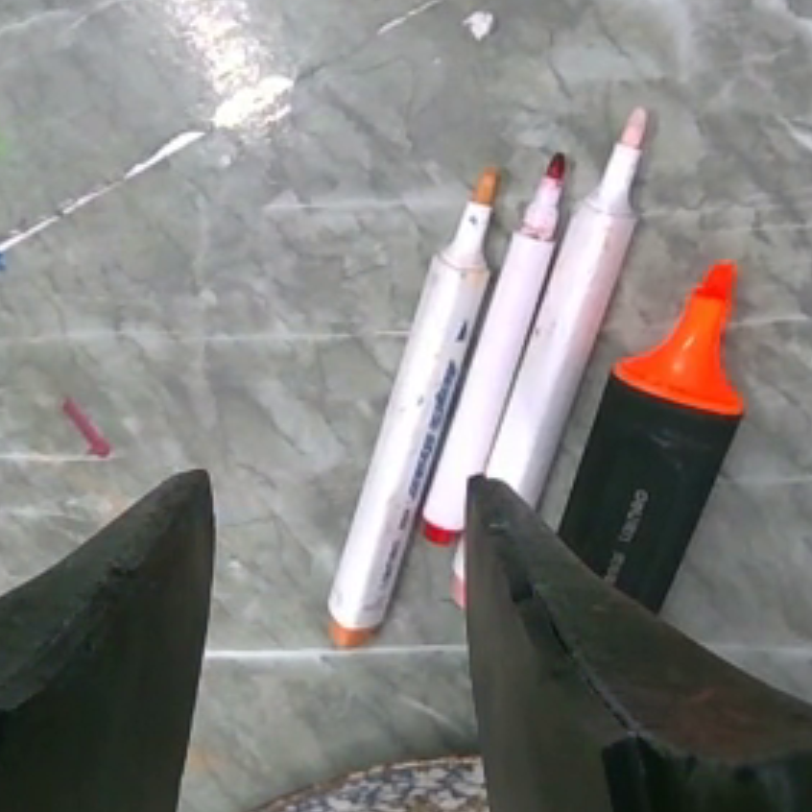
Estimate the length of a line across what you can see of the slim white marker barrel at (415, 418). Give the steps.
Actual size ≈ 11.1 cm
Opposite edges: (345, 647), (492, 171)
Size in the image = √((492 - 345)² + (647 - 171)²) = 498 px
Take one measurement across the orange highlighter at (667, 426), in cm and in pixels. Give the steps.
Actual size ≈ 2.6 cm
Opposite edges: (603, 400), (725, 451)
Size in the image = √((725 - 603)² + (451 - 400)²) = 132 px
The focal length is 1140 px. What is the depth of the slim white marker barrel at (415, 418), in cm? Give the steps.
Depth = focal length × actual size / size in the image = 1140 × 11.1 / 498 = 25.4 cm
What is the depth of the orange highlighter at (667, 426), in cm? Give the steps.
Depth = focal length × actual size / size in the image = 1140 × 2.6 / 132 = 22.5 cm
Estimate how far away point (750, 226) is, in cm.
22.8
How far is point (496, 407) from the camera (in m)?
0.238
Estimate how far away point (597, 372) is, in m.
0.241
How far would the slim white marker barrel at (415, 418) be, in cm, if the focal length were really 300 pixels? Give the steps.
Depth = focal length × actual size / size in the image = 300 × 11.1 / 498 = 6.7 cm
